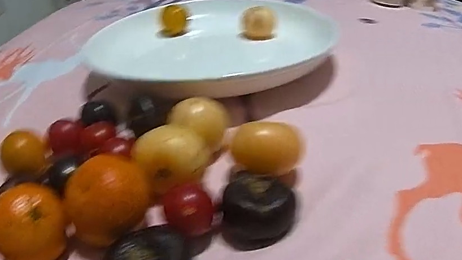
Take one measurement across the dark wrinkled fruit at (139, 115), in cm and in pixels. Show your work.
Actual size ~ 2.4 cm
Edge pixels: (126, 122), (159, 105)
Size in the image = sqrt((159 - 126)**2 + (122 - 105)**2) = 37 px
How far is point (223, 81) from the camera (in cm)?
23.1
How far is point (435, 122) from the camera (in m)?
0.25
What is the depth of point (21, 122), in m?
0.28
